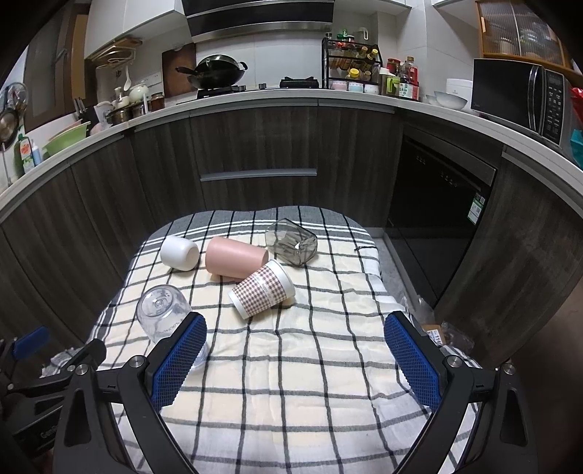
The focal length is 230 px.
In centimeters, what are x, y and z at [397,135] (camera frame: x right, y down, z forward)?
(50.2, -49.6, 91.9)

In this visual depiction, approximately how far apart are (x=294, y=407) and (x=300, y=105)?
1022 mm

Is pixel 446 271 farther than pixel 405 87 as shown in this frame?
No

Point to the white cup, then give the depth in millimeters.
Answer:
[180,252], 404 millimeters

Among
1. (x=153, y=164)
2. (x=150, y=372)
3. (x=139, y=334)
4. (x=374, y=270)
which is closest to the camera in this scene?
(x=150, y=372)

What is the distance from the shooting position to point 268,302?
13.14 inches

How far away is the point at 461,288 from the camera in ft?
1.741

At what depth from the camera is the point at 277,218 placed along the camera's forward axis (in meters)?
0.592

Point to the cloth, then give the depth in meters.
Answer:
(292, 383), 0.255 meters

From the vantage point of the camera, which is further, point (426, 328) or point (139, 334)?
point (426, 328)

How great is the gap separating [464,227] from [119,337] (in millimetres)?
891

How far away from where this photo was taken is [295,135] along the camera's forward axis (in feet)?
3.135

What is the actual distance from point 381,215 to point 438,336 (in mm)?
793

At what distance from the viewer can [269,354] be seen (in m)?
0.292

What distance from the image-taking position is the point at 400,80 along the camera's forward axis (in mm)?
824

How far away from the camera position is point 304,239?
1.409 ft

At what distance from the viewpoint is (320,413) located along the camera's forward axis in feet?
0.714

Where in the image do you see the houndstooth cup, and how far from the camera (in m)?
(262, 290), 0.329 m

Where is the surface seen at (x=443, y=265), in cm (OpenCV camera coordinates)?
(52.2, 8.9, 64.3)

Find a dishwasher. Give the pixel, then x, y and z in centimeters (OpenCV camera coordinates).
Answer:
[438, 219], at (51.8, -7.1, 67.4)

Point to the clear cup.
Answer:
(164, 314)

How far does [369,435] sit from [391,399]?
0.189 feet
